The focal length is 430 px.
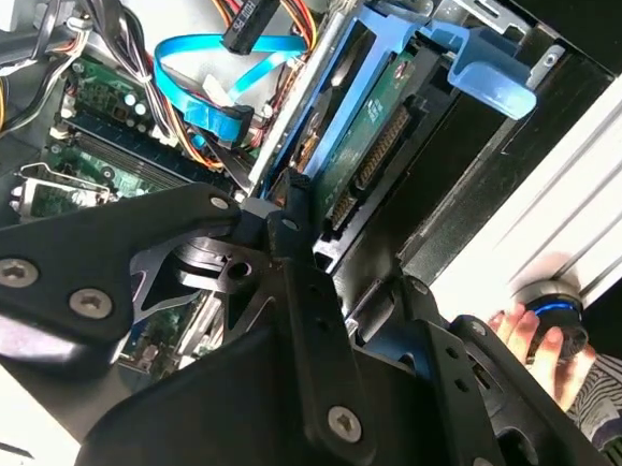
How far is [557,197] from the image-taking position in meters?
0.389

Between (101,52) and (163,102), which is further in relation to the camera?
(101,52)

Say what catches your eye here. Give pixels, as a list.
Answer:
- glossy blue ribbon cable (208,117)

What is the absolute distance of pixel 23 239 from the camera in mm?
71

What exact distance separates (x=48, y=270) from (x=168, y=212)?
1.24 inches

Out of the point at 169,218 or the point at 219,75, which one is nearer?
the point at 169,218

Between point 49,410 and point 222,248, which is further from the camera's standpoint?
point 222,248

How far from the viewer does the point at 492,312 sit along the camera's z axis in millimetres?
456

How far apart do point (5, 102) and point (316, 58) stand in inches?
10.05

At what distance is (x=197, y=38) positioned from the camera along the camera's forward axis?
0.204 meters

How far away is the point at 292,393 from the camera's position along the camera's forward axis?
0.068 m

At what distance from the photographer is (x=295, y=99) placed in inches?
7.76

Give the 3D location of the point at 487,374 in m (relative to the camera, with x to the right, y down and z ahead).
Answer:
(0.044, 0.035, 0.106)

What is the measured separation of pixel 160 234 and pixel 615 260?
472mm

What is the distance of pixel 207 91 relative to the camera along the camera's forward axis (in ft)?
0.924

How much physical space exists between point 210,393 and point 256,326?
0.095 ft

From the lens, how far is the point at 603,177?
37.9cm

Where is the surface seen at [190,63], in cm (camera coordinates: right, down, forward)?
(-9.3, -13.1, 32.8)
